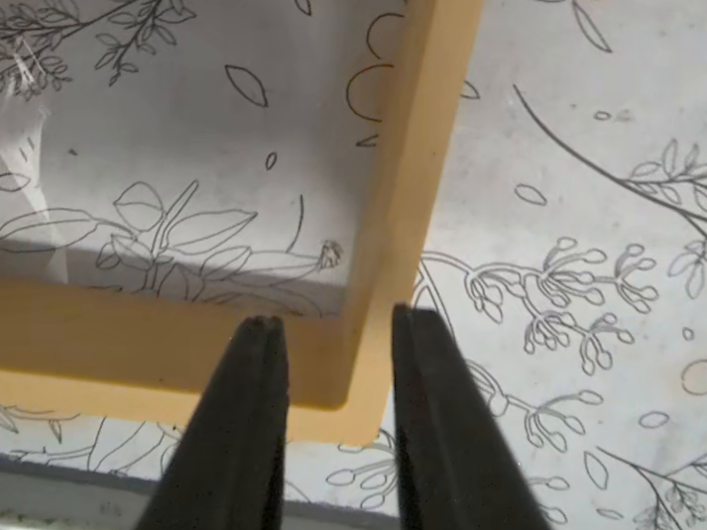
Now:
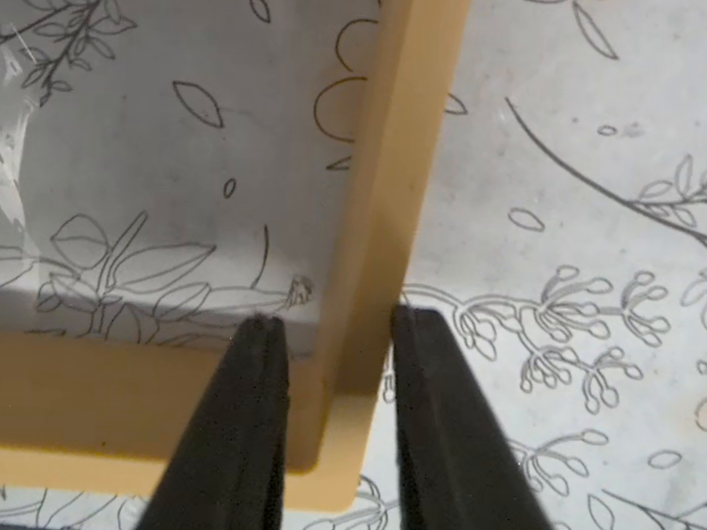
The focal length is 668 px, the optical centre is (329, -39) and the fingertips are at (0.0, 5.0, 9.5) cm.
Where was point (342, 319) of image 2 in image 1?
[367, 281]
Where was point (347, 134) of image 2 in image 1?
[375, 114]
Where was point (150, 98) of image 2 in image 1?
[205, 79]
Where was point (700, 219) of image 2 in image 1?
[684, 197]
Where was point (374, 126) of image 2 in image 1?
[400, 109]
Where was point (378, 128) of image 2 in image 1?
[404, 111]
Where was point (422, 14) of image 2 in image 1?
[445, 10]
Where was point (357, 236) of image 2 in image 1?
[382, 206]
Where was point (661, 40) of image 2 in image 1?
[649, 36]
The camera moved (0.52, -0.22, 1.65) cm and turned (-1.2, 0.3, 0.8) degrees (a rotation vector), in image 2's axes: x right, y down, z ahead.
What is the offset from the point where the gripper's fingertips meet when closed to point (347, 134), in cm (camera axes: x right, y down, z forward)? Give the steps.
Match in image 1: (375, 114)
Lens distortion: small
Corrected for the turn = (375, 114) rotated by (1.2, -0.3, -0.8) degrees = (373, 99)
Parallax in y = 99 − 134 = -35 px
Pixels from centre = 99 − (-39) = 138 px
Depth = (focal length × move down − pixels from centre × move ahead) ÷ parallax = (668 × (-0.22) − 138 × 1.65) ÷ (-35) = (-146.96 − 227.7) ÷ (-35) = -374.66 ÷ (-35) = 10.7 cm
Right of the camera ≈ 0.3 cm
Down from the camera ≈ 2.6 cm
Offset = (right, down, depth) − fingertips = (0.3, 2.6, 10.7) − (0.0, 5.0, 9.5) = (0.3, -2.4, 1.2) cm
Between the fingers? no
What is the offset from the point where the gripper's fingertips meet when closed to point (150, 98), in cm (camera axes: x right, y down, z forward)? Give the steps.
Match in image 1: (205, 79)
Lens distortion: small
Corrected for the turn = (205, 79) rotated by (1.2, -0.3, -0.8) degrees = (203, 66)
Parallax in x = 203 − 150 = 53 px
Pixels from centre = 203 − 329 = -126 px
Depth = (focal length × move right − pixels from centre × move ahead) ÷ parallax = (668 × 0.52 − (-126) × 1.65) ÷ 53 = (347.36 − (-207.9)) ÷ 53 = 555.26 ÷ 53 = 10.5 cm
Right of the camera ≈ -2.8 cm
Down from the camera ≈ 2.0 cm
Offset = (right, down, depth) − fingertips = (-2.8, 2.0, 10.5) − (0.0, 5.0, 9.5) = (-2.8, -3.0, 1.0) cm
Between the fingers? no
